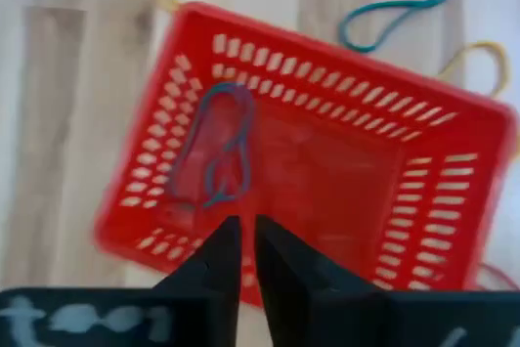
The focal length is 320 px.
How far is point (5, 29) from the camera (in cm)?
19.9
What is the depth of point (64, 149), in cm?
19.1
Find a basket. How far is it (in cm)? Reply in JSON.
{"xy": [454, 151], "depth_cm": 15.4}
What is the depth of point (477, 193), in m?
0.137
